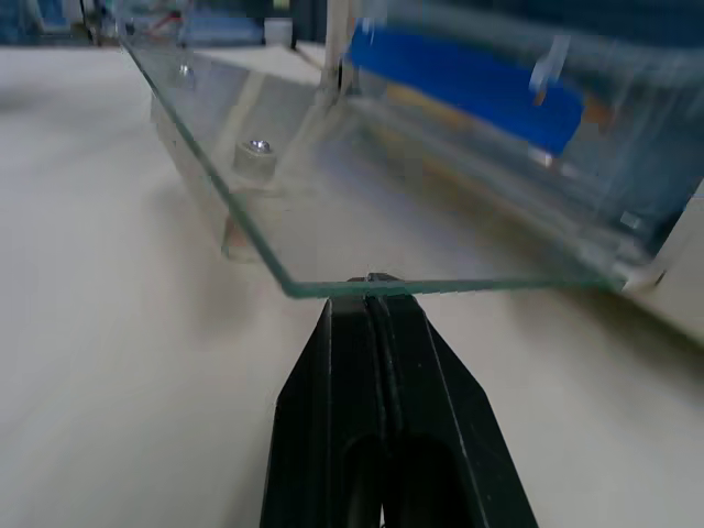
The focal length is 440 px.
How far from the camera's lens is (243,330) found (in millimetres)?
163

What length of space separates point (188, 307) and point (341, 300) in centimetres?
11.4

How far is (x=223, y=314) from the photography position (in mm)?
170

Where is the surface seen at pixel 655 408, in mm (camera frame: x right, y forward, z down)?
(102, 142, 48)

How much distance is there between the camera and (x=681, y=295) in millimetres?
148

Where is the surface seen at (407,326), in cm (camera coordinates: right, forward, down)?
(1.0, 7.2, 1.0)

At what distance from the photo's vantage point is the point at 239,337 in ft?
0.526

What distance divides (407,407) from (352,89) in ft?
0.931

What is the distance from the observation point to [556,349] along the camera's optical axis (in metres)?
0.161

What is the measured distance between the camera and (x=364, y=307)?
0.077m

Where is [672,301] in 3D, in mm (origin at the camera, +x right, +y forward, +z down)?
(115, 152, 14)

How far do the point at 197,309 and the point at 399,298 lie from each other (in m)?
0.117

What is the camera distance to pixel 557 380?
0.150 m

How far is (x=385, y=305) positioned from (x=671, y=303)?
132 mm

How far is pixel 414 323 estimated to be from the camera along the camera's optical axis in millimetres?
72

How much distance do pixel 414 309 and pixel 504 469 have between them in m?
0.028

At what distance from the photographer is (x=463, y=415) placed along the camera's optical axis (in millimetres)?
60
